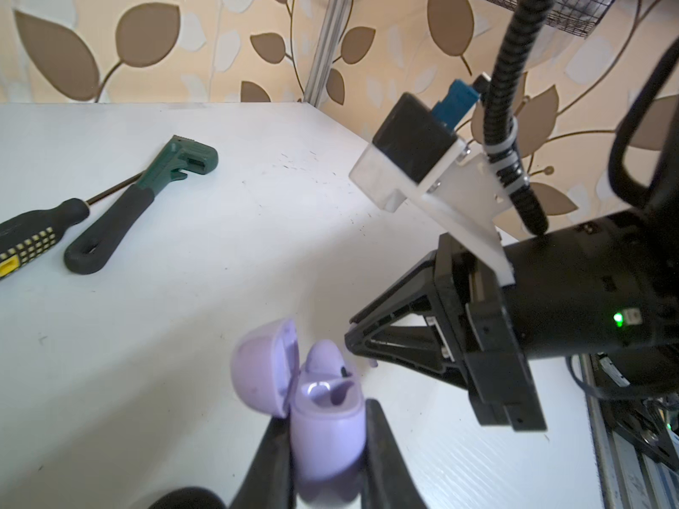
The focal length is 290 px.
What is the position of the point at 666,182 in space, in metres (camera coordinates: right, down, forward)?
(0.124, -0.026, 0.112)

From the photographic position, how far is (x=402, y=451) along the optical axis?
0.699 feet

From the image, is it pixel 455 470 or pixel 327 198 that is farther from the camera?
pixel 327 198

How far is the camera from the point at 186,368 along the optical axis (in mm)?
195

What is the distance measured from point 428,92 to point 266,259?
582mm

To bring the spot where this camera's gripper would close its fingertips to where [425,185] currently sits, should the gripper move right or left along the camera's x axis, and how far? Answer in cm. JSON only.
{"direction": "right", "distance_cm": 4.4}

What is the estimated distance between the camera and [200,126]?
17.63 inches

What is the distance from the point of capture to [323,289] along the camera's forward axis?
298 millimetres

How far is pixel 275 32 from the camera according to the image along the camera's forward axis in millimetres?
598

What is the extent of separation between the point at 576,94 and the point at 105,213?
0.750 meters

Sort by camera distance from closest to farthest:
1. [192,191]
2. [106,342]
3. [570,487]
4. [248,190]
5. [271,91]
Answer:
1. [106,342]
2. [570,487]
3. [192,191]
4. [248,190]
5. [271,91]

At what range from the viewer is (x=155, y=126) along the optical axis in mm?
398

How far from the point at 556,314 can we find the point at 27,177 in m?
0.417

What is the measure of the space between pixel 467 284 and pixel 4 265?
0.946ft

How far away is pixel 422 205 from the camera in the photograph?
137 millimetres

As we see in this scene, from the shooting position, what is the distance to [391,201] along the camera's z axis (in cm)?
14.4

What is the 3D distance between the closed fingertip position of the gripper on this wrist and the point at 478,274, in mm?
91

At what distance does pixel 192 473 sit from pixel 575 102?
29.71 inches

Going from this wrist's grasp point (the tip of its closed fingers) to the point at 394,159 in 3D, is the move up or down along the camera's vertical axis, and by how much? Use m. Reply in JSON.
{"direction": "up", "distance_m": 0.093}

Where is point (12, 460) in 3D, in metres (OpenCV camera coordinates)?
(-0.163, 0.096, 0.135)

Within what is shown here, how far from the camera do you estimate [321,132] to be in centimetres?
63.0

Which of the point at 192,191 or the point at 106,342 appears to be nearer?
the point at 106,342

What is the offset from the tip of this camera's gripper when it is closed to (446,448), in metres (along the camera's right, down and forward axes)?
(0.088, 0.093, 0.134)

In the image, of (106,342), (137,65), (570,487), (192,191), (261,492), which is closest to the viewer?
(261,492)

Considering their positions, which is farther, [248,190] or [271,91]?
[271,91]

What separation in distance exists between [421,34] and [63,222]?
0.716 m

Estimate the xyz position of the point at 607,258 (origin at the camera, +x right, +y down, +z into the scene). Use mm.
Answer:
(110, 1, 122)
